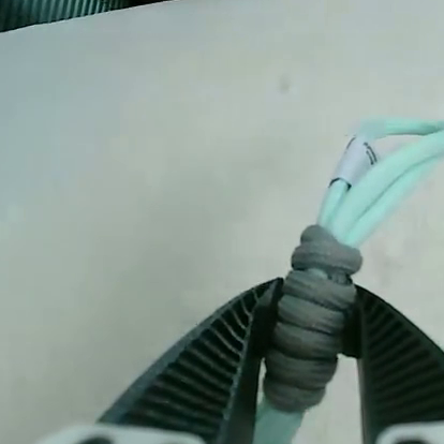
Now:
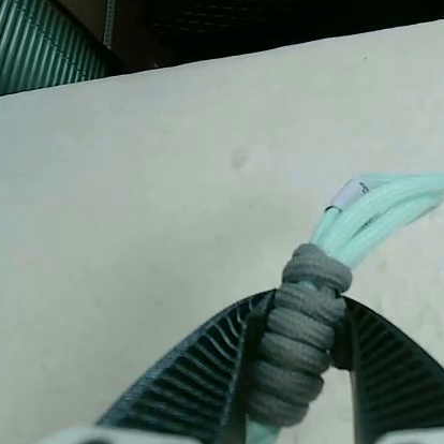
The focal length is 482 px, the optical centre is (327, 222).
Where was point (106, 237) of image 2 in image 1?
[188, 153]
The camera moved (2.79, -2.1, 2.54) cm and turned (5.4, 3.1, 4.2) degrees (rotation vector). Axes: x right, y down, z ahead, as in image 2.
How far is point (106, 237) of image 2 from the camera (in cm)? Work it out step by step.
Match in image 1: (188, 153)
Lens distortion: small
Corrected for the turn = (188, 153) rotated by (-5.4, -3.1, -4.2) degrees = (157, 209)
Disparity in x = 157 − 106 = 51 px
Pixels from centre = 157 − 327 = -170 px
Depth = (focal length × move right − pixels from centre × move ahead) ÷ disparity = (482 × 2.79 − (-170) × 2.54) ÷ 51 = (1344.78 − (-431.8)) ÷ 51 = 1776.58 ÷ 51 = 34.8 cm
